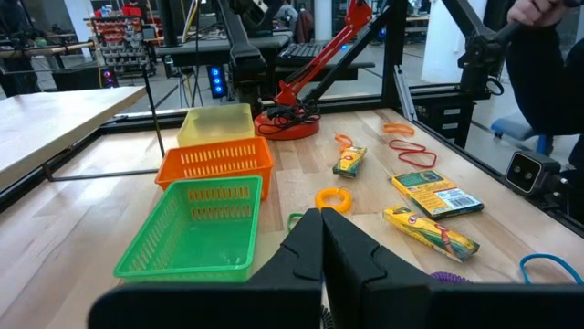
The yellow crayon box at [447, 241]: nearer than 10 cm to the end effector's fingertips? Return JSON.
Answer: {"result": false}
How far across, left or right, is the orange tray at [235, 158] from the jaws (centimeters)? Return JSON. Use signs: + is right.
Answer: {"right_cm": -10.6}
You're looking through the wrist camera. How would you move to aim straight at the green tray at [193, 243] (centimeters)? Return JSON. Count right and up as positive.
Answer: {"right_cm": -12.9, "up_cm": -14.6}
